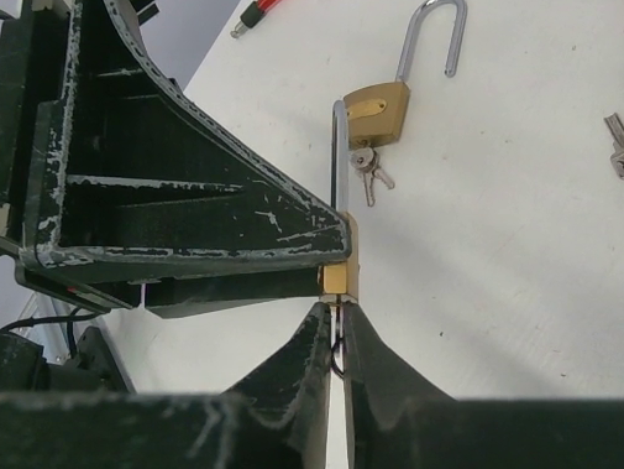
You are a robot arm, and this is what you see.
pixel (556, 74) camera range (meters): 0.282
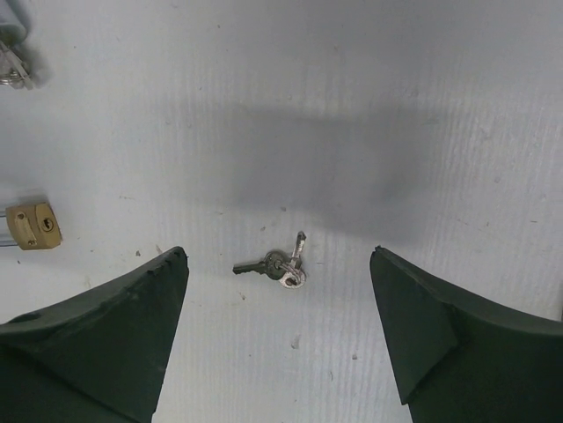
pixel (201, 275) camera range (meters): 0.208
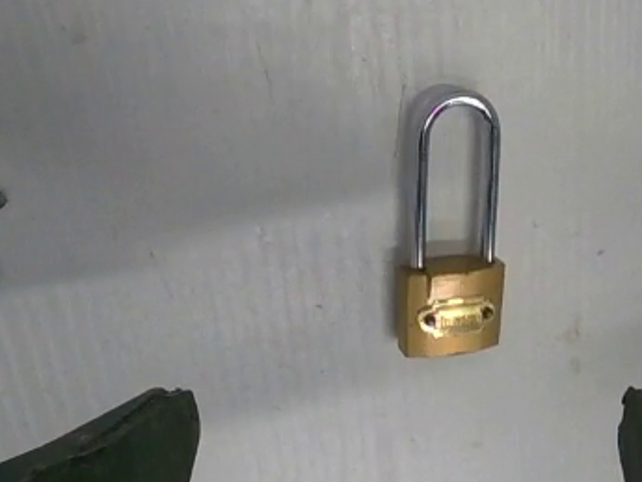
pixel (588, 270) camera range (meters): 0.220
